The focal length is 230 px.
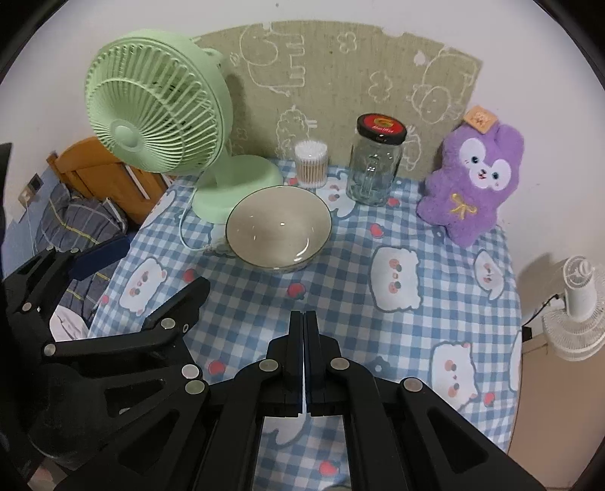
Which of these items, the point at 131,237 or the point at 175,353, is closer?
the point at 175,353

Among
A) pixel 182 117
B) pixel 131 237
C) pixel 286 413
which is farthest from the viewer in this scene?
pixel 131 237

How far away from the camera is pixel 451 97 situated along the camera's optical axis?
235mm

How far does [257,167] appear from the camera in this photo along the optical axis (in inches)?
15.88

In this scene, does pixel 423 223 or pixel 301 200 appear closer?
pixel 301 200

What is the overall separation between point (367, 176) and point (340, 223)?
0.282ft

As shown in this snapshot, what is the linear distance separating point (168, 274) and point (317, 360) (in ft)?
1.06

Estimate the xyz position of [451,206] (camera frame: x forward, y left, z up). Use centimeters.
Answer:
(29.4, -22.8, 8.1)

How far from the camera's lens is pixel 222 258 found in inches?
13.13

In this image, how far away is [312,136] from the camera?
38.5 centimetres

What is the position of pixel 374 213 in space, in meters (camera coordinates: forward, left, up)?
(0.364, -0.121, 0.076)

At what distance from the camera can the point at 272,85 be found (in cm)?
30.8

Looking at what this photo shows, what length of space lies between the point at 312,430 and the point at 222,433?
0.23 metres

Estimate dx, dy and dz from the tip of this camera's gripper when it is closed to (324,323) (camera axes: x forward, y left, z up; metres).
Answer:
(0.151, -0.028, -0.043)

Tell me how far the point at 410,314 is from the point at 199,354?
0.28 m

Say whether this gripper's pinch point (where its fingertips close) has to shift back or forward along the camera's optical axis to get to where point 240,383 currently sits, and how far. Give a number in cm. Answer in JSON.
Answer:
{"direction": "back", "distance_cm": 6.4}

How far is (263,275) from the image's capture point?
317 millimetres

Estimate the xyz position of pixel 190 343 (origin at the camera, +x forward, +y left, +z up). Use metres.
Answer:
(0.270, 0.146, -0.112)

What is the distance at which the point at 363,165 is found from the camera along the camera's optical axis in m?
0.30

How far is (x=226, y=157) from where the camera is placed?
340mm

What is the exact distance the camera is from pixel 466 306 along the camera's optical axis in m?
0.28

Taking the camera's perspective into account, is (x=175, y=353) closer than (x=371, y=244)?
Yes

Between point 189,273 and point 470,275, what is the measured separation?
17.17 inches

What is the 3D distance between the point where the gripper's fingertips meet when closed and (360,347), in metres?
0.17

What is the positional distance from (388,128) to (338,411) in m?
0.32

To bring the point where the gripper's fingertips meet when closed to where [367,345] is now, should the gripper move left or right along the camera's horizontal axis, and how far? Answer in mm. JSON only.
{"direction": "right", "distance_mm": 81}

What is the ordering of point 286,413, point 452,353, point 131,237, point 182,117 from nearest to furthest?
point 286,413
point 182,117
point 452,353
point 131,237
